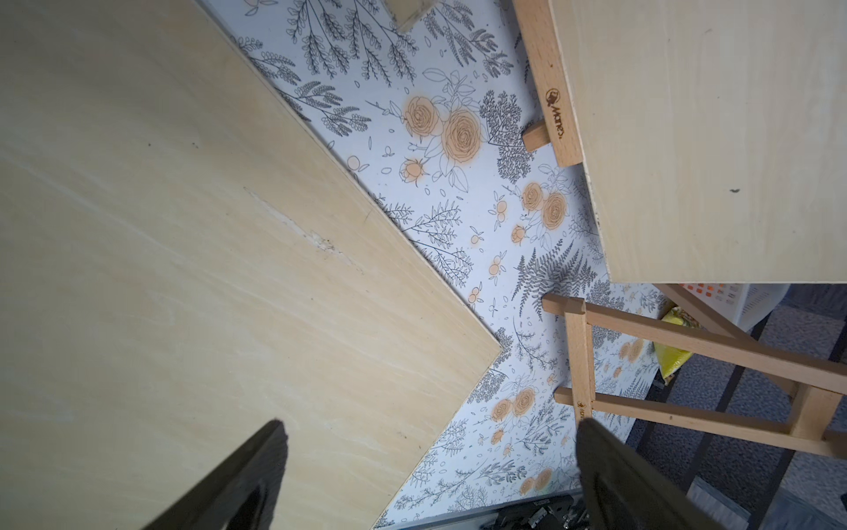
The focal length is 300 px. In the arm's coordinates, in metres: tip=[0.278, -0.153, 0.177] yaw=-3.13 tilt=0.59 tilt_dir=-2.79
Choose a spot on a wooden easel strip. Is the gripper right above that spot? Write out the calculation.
Wooden easel strip: pixel (548, 85)
Going straight down, the gripper lands at: (316, 283)
Offset right in the picture ≈ 0.169 m
Offset up in the picture ≈ 0.133 m
Picture right, in the arm's axes = (cos(yaw), sin(yaw)) = (cos(-3.13), sin(-3.13)) = (-1.000, -0.012)
Picture up, in the arm's axes = (-sin(yaw), cos(yaw)) = (0.012, -1.000)
Move = offset right × picture right + offset up × picture up = 0.169 × (-1.000, -0.012) + 0.133 × (0.012, -1.000) = (-0.167, -0.135) m
Goal = tip + move = (0.278, -0.153) + (-0.167, -0.135) = (0.111, -0.288) m
Length of the move = √((-0.167)² + (-0.135)²) = 0.215 m
Lined up (within 0.02 m)? 0.215 ≥ 0.02, so no
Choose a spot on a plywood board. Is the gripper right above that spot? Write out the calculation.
Plywood board: pixel (219, 295)
Going straight down, the gripper lands at: (316, 283)
Offset right in the picture ≈ -0.060 m
Offset up in the picture ≈ 0.003 m
Picture right, in the arm's axes = (cos(yaw), sin(yaw)) = (cos(-3.13), sin(-3.13)) = (-1.000, -0.012)
Picture up, in the arm's axes = (-sin(yaw), cos(yaw)) = (0.012, -1.000)
Move = offset right × picture right + offset up × picture up = -0.060 × (-1.000, -0.012) + 0.003 × (0.012, -1.000) = (0.060, -0.002) m
Goal = tip + move = (0.278, -0.153) + (0.060, -0.002) = (0.338, -0.155) m
Length of the move = √(0.060² + (-0.002)²) = 0.060 m
Lined up (within 0.02 m)? 0.060 ≥ 0.02, so no
